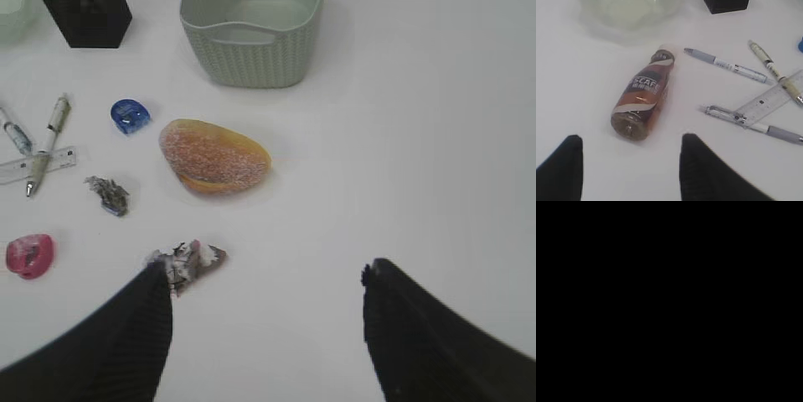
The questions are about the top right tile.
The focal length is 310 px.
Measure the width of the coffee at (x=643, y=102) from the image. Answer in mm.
54
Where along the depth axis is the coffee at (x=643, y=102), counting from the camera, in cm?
39.6
